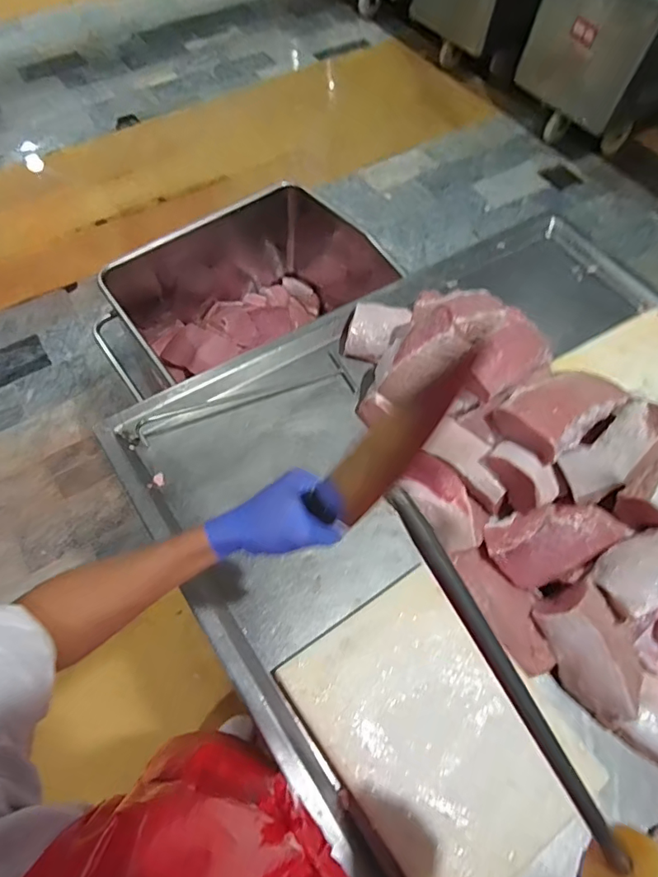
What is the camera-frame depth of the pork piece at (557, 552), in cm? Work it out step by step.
Edge pixels: (494, 565), (619, 521)
Real size across the view ~ 20.4 cm
Apparent size = sqrt((619 - 494)**2 + (565 - 521)**2) = 133 px
Focal length ~ 490 px
Depth = focal length * real size / apparent size = 490 * 20.4 / 133 = 75.2 cm
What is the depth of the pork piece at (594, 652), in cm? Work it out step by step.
Edge pixels: (561, 591), (627, 722)
Real size across the view ~ 20.8 cm
Apparent size = sqrt((627 - 561)**2 + (722 - 591)**2) = 147 px
Depth = focal length * real size / apparent size = 490 * 20.8 / 147 = 69.3 cm
